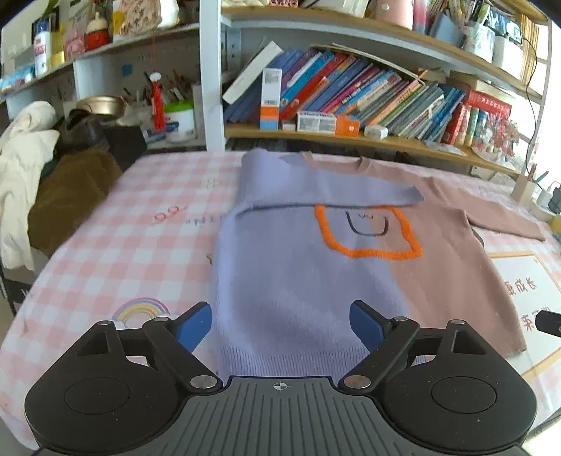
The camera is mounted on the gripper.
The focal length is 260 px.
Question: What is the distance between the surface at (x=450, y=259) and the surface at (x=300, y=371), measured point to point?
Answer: 25.1cm.

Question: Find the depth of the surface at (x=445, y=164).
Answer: 73.9cm.

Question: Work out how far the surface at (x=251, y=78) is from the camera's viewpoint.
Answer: 45.0cm.

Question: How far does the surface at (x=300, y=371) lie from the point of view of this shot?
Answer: 19.0cm.

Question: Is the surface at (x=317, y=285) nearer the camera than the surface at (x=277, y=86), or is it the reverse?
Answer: The surface at (x=317, y=285).

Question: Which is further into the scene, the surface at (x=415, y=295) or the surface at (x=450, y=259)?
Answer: The surface at (x=450, y=259).

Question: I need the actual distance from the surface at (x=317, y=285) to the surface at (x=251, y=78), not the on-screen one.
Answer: 42.8cm.

